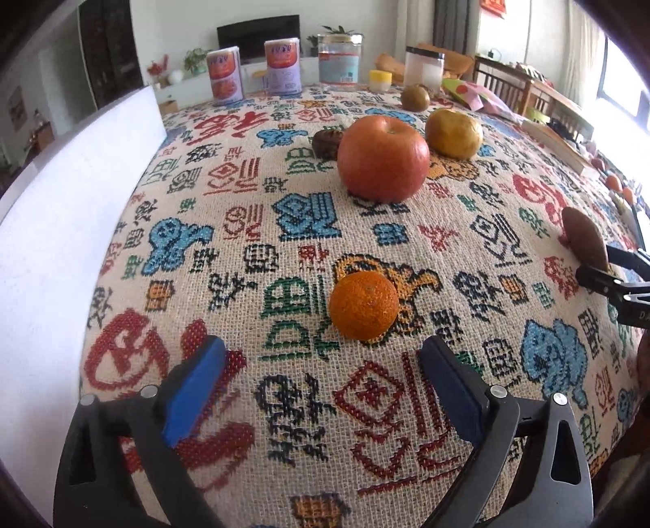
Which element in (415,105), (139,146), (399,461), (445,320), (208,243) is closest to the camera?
(399,461)

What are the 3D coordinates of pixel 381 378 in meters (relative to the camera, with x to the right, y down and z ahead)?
(0.027, 0.050, 0.103)

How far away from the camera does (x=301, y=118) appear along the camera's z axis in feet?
0.965

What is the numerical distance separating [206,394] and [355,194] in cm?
15.7

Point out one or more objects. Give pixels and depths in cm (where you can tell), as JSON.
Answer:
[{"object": "black-lidded jar", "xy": [423, 67], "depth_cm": 35.4}, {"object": "yellow pear", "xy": [454, 133], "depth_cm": 19.8}, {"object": "glass jar", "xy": [339, 61]}, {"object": "red apple", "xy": [383, 159], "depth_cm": 14.3}, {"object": "brown-green round fruit", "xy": [414, 97], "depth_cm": 30.3}, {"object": "yellow-lidded tub", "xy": [381, 81], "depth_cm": 38.2}]

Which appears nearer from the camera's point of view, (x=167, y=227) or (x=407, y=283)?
(x=407, y=283)

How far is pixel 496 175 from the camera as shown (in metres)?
0.214

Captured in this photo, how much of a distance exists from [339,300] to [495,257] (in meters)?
0.120

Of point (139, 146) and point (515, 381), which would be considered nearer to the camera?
point (515, 381)

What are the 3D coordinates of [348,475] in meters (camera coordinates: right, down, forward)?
(0.011, 0.085, 0.077)

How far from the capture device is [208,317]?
0.405 ft

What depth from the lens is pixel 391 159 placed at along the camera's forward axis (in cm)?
14.1

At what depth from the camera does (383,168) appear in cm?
14.5

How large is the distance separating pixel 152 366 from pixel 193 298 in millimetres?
47

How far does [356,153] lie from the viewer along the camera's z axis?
0.150m

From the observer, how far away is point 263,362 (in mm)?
109

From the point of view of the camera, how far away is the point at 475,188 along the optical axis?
19.6 centimetres

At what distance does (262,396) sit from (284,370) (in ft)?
0.053
